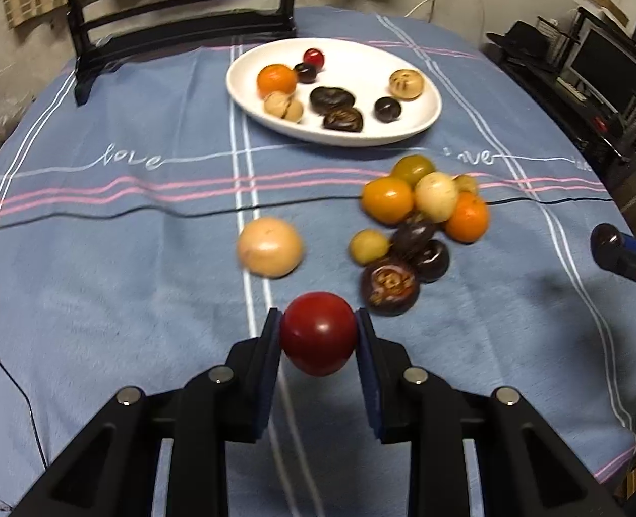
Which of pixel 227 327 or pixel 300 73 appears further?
pixel 300 73

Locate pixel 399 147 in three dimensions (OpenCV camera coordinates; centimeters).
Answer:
(8.7, -11.7, 30.6)

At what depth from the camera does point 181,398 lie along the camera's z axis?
6.9cm

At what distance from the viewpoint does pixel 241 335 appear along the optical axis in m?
0.195

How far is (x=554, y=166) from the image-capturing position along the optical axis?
1.055ft

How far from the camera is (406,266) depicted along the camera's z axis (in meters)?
0.213

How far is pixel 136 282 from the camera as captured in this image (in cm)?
19.9

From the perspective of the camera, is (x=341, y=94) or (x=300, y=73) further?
(x=300, y=73)

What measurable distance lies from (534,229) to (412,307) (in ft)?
0.580

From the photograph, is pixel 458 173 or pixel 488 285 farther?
pixel 458 173

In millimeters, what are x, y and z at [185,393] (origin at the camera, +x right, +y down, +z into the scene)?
(-35, 36, 71)

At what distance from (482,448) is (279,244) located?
0.170 m

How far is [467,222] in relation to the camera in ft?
0.765

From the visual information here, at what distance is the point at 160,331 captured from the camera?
186 millimetres

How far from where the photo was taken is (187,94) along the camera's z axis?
1.033 feet

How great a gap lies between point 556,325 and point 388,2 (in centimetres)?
121.9

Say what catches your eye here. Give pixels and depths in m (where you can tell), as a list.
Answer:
- round red fruit (318,340): 0.107 m
- thin black cable (150,207)
- pale round fruit (269,248): 0.204 m
- white oval plate (427,119): 0.302 m

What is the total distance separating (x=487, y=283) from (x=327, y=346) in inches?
7.33
